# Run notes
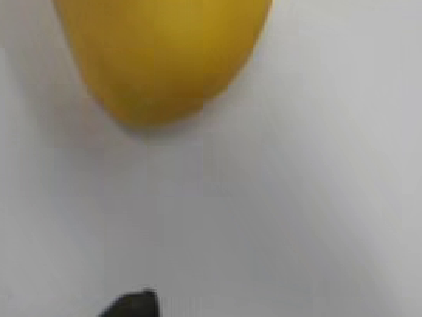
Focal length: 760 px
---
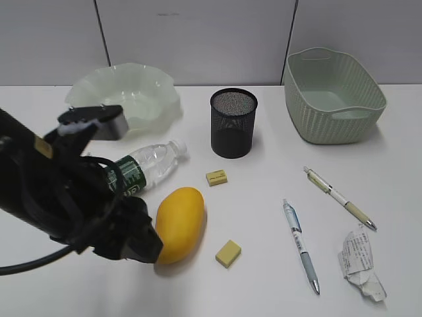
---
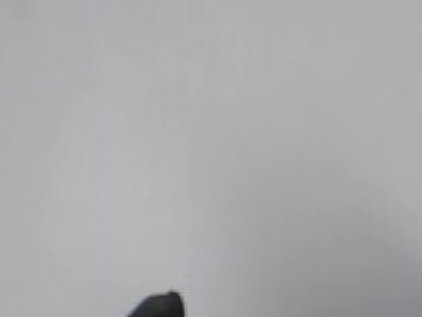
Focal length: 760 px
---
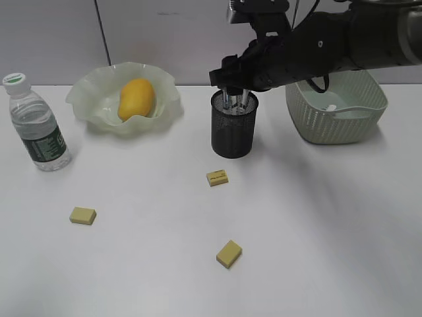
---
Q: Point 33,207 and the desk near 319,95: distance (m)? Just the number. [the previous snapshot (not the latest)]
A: 0.127
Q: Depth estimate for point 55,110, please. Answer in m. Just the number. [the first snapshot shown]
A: 0.223
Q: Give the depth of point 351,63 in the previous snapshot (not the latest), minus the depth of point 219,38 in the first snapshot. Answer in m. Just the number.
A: 0.140
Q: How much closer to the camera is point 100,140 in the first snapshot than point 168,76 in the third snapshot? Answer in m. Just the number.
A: 0.107
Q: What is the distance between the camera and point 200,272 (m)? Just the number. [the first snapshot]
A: 0.237
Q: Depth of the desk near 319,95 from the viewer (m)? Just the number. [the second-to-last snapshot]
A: 0.323
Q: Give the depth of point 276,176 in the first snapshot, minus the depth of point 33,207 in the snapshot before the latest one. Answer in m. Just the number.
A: -0.083
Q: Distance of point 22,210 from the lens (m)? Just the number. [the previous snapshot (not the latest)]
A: 0.325
